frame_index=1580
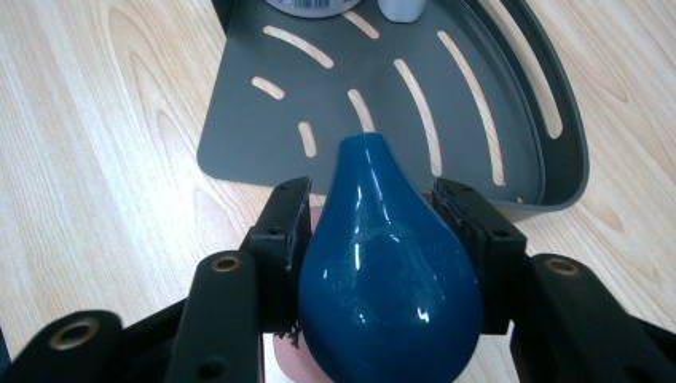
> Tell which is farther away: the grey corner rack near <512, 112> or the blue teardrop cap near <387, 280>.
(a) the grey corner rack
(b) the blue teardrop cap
(a)
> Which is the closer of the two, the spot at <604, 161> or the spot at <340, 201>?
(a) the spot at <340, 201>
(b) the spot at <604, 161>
(a)
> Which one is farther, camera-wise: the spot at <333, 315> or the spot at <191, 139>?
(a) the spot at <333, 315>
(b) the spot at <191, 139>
(b)
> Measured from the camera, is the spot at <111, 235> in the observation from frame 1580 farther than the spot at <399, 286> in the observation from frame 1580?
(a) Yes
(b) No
(a)
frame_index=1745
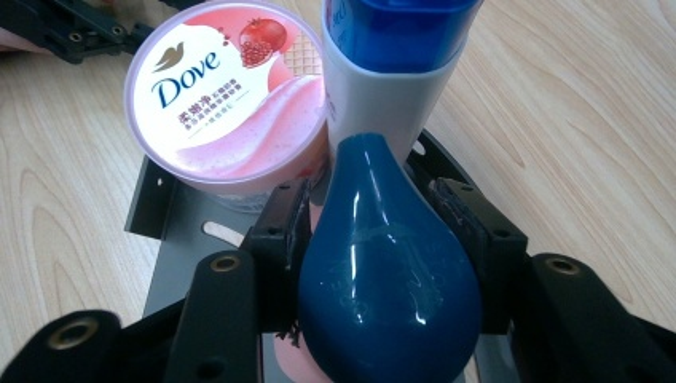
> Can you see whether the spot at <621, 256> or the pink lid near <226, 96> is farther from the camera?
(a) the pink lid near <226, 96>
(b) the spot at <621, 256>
(b)
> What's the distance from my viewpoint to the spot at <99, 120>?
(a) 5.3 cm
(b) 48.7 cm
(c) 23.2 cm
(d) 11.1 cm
(c)
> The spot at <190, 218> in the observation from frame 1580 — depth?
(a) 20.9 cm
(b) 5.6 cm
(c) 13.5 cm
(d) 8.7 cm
(a)
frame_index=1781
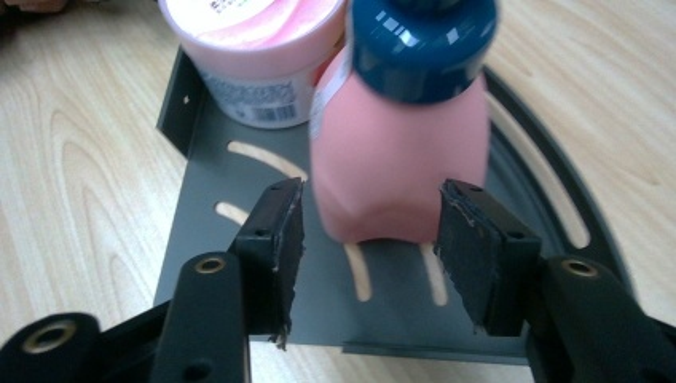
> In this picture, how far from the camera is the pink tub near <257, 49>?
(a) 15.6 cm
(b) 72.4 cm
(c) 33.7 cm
(a)
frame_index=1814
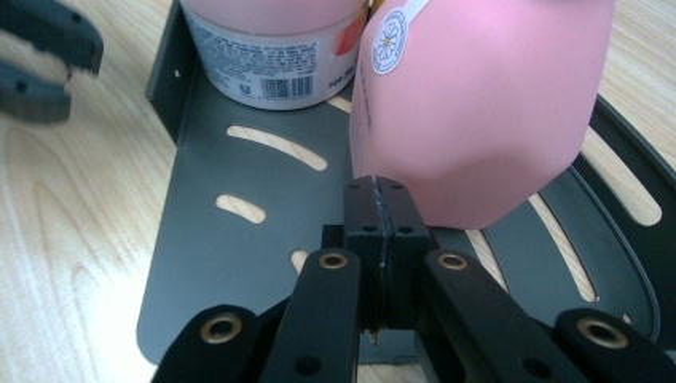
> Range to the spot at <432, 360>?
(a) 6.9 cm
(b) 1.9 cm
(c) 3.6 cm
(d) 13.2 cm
(a)
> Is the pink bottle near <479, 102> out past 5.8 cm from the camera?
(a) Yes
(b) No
(a)
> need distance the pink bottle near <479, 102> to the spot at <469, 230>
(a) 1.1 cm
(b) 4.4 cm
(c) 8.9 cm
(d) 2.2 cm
(c)
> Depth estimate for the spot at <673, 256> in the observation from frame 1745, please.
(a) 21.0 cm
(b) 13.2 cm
(a)
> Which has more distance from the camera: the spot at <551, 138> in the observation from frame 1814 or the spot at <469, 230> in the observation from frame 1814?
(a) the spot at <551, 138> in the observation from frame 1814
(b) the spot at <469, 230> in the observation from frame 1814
(b)
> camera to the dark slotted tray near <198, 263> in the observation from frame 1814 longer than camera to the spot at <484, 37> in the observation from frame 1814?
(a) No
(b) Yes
(b)
